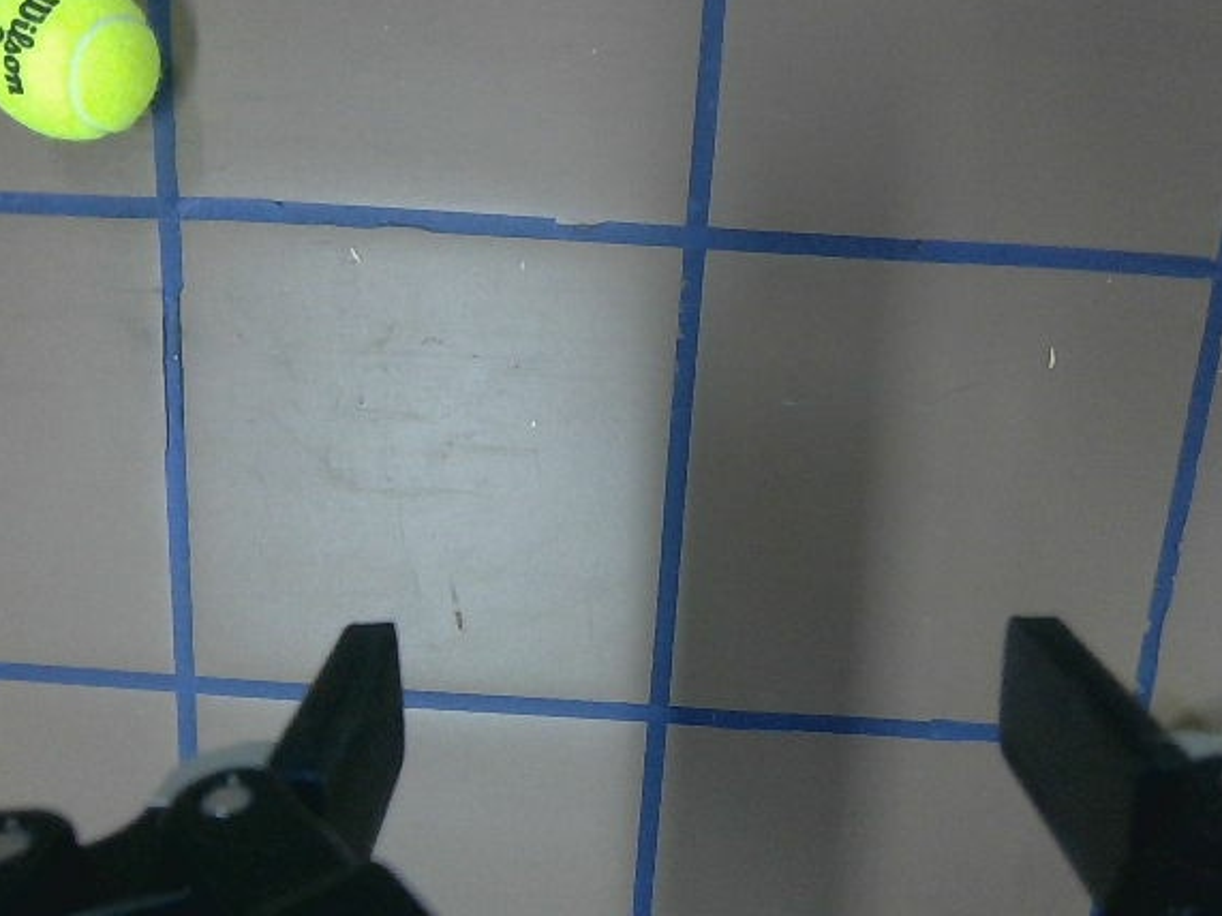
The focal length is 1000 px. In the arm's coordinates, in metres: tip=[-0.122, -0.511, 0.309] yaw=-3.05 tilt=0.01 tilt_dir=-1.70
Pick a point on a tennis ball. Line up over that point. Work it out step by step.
Tennis ball: pixel (65, 48)
Where the gripper would land: (666, 353)
Gap right in the picture ~ -0.226 m
Gap up in the picture ~ 0.130 m
Picture right, in the arm's axes = (cos(yaw), sin(yaw)) = (cos(-3.05), sin(-3.05)) = (-0.996, -0.091)
Picture up, in the arm's axes = (-sin(yaw), cos(yaw)) = (0.091, -0.996)
Move = gap right * picture right + gap up * picture up = -0.226 * (-0.996, -0.091) + 0.130 * (0.091, -0.996) = (0.237, -0.109) m
Target = tip + move = (-0.122, -0.511) + (0.237, -0.109) = (0.115, -0.620) m
Distance to move = sqrt(0.237**2 + (-0.109)**2) = 0.261 m
Lined up before the move (within 0.02 m)? 0.261 >= 0.02, so no
